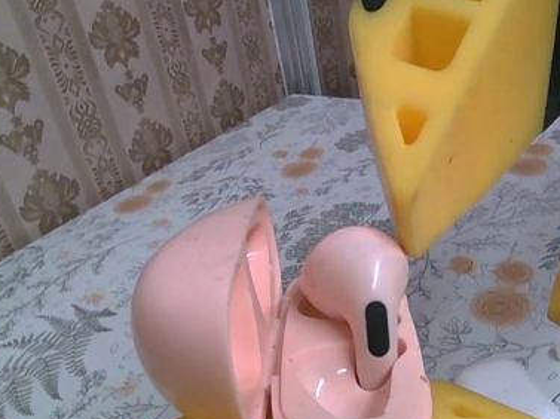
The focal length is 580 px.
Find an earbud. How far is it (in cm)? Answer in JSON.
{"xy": [355, 275], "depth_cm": 8.1}
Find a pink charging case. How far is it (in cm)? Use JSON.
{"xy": [236, 351], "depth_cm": 6.8}
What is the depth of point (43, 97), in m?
0.58
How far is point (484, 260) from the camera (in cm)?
44.6
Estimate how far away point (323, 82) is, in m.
0.90
